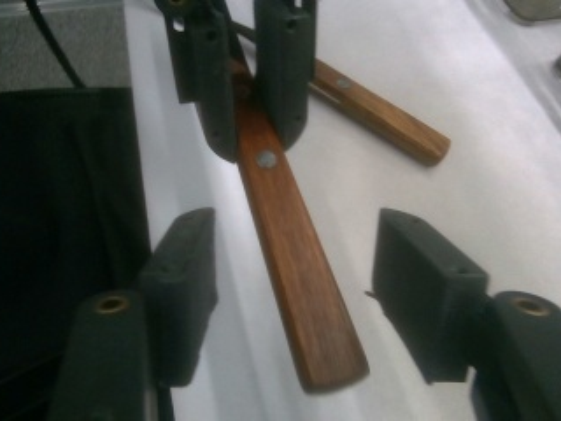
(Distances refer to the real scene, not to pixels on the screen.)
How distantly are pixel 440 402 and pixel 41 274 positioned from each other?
18.3 centimetres

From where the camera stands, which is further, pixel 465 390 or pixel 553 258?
pixel 553 258

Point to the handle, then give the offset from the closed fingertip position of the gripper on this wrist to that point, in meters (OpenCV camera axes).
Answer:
[297, 271], offset (0.001, 0.007, -0.012)

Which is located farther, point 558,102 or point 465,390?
point 558,102

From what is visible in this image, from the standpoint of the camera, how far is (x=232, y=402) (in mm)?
142

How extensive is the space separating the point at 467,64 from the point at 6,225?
10.42 inches

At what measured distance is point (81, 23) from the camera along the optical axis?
3.186 ft

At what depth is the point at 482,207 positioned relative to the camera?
0.19 meters

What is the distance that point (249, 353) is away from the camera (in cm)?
15.0

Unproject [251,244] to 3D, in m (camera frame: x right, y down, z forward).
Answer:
(-0.013, 0.015, 0.169)

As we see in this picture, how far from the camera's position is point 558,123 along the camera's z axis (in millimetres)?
219

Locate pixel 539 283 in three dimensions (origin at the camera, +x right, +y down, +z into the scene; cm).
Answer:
(11.7, 3.3, 17.8)

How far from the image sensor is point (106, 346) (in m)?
0.06

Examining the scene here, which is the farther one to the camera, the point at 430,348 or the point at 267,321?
the point at 267,321

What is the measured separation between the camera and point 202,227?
0.09 m

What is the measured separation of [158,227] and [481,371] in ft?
0.44

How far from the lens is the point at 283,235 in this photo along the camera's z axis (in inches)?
4.12

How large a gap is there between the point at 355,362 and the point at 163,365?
44mm
